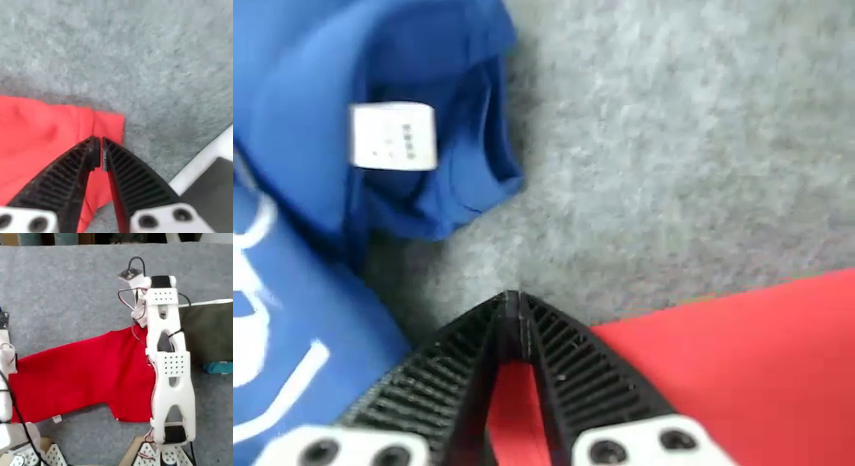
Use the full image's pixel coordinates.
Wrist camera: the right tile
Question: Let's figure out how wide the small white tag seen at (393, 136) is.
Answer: Something like 1.7 cm.

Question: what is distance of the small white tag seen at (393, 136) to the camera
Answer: Around 8.7 cm.

